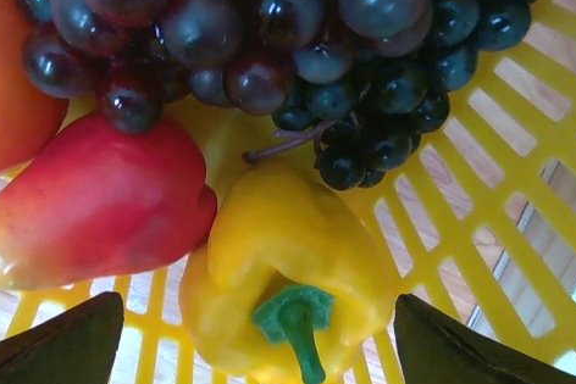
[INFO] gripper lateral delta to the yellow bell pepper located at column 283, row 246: Right: 8 mm
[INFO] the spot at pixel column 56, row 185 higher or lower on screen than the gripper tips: Higher
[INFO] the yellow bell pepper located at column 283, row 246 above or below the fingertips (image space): Above
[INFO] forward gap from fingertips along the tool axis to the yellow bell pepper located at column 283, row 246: 5 mm
